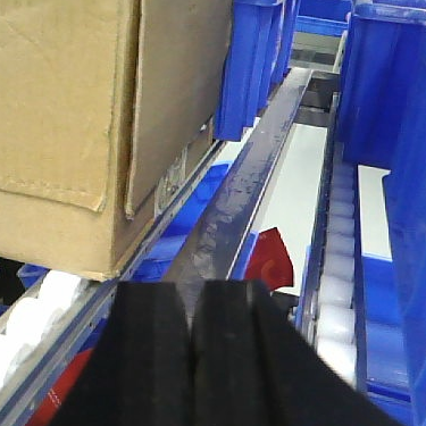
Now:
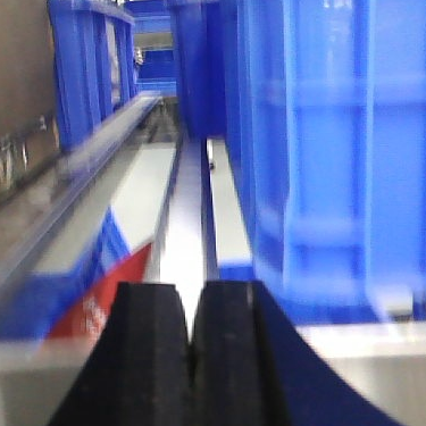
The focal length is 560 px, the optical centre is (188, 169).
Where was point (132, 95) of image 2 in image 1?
[283, 72]
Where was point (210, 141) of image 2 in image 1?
[366, 167]
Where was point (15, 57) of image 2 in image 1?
[196, 72]
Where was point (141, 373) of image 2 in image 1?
on the gripper
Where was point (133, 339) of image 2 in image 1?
on the gripper
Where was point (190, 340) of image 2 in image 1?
on the gripper
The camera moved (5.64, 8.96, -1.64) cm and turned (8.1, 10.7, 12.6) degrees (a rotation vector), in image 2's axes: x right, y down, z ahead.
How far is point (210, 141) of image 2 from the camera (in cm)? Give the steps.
Match in image 1: (366, 167)
Lens distortion: small
With the camera's turn undone = (366, 167) rotated by (-8.1, -10.7, -12.6) degrees = (261, 218)
Shift in y = 218 - 141 = 77 px
Pixels from centre = 218 - 169 = 49 px
Depth = (focal length * move down - pixels from centre * move ahead) / shift = (560 * 8.96 - 49 * (-1.64)) / 77 = (5017.6 - (-80.36)) / 77 = 5097.96 / 77 = 66.2 cm
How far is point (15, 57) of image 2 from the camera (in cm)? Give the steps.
Match in image 1: (196, 72)
Lens distortion: small
With the camera's turn undone = (196, 72) rotated by (-8.1, -10.7, -12.6) degrees = (79, 163)
Shift in y = 163 - 57 = 106 px
Pixels from centre = 163 - 169 = -6 px
Depth = (focal length * move down - pixels from centre * move ahead) / shift = (560 * 8.96 - (-6) * (-1.64)) / 106 = (5017.6 - 9.84) / 106 = 5007.76 / 106 = 47.2 cm
